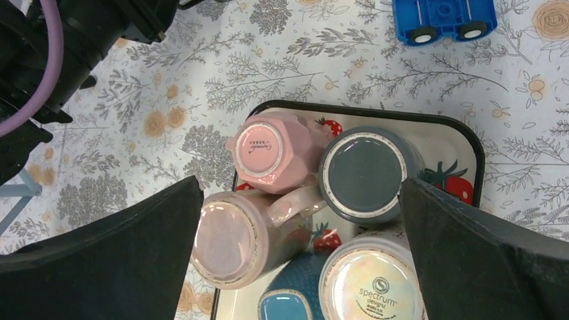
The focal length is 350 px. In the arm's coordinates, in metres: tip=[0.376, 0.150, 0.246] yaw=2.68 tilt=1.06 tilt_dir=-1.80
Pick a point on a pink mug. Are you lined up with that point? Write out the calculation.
Pink mug: at (254, 231)
Where the gripper would land if it went straight down: (371, 185)
Offset right in the picture: about -0.094 m
Offset up in the picture: about -0.036 m
Picture right, in the arm's axes = (cos(yaw), sin(yaw)) = (cos(2.68), sin(2.68)) = (-0.895, 0.445)
Picture up, in the arm's axes = (-sin(yaw), cos(yaw)) = (-0.445, -0.895)
Move = offset right * picture right + offset up * picture up = -0.094 * (-0.895, 0.445) + (-0.036) * (-0.445, -0.895) = (0.100, -0.010) m
Target = tip + move = (0.376, 0.150) + (0.100, -0.010) = (0.476, 0.140) m
Distance to move = sqrt(0.100^2 + (-0.010)^2) = 0.100 m
Lined up (within 0.02 m)? 0.100 >= 0.02, so no
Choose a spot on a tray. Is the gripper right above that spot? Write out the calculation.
Tray: at (446, 141)
Where the gripper would land if it went straight down: (371, 185)
Offset right in the picture: about 0.060 m
Offset up in the picture: about 0.044 m
Picture right, in the arm's axes = (cos(yaw), sin(yaw)) = (cos(2.68), sin(2.68)) = (-0.895, 0.445)
Picture up, in the arm's axes = (-sin(yaw), cos(yaw)) = (-0.445, -0.895)
Move = offset right * picture right + offset up * picture up = 0.060 * (-0.895, 0.445) + 0.044 * (-0.445, -0.895) = (-0.073, -0.013) m
Target = tip + move = (0.376, 0.150) + (-0.073, -0.013) = (0.303, 0.137) m
Distance to move = sqrt((-0.073)^2 + (-0.013)^2) = 0.074 m
Lined up (within 0.02 m)? 0.074 >= 0.02, so no
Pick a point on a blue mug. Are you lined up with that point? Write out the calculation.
Blue mug: at (289, 310)
Where the gripper would land if it went straight down: (371, 185)
Offset right in the picture: about -0.067 m
Offset up in the picture: about -0.100 m
Picture right, in the arm's axes = (cos(yaw), sin(yaw)) = (cos(2.68), sin(2.68)) = (-0.895, 0.445)
Picture up, in the arm's axes = (-sin(yaw), cos(yaw)) = (-0.445, -0.895)
Move = offset right * picture right + offset up * picture up = -0.067 * (-0.895, 0.445) + (-0.100) * (-0.445, -0.895) = (0.104, 0.060) m
Target = tip + move = (0.376, 0.150) + (0.104, 0.060) = (0.480, 0.210) m
Distance to move = sqrt(0.104^2 + 0.060^2) = 0.120 m
Lined up (within 0.02 m)? 0.120 >= 0.02, so no
